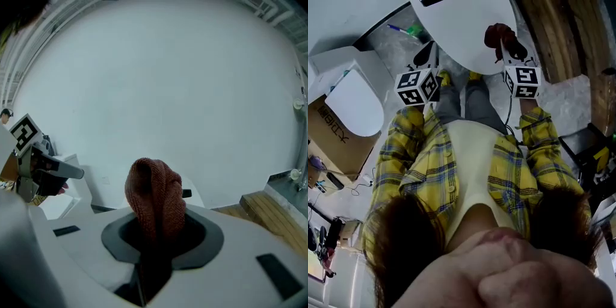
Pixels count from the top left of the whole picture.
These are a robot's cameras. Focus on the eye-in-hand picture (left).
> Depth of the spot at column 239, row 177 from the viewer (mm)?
556
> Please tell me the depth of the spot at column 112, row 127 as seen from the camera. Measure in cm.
60.7
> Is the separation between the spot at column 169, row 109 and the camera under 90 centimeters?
Yes.
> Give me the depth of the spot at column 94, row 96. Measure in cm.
54.9
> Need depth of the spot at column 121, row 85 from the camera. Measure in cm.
50.8
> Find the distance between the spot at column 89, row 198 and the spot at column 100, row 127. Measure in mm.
616
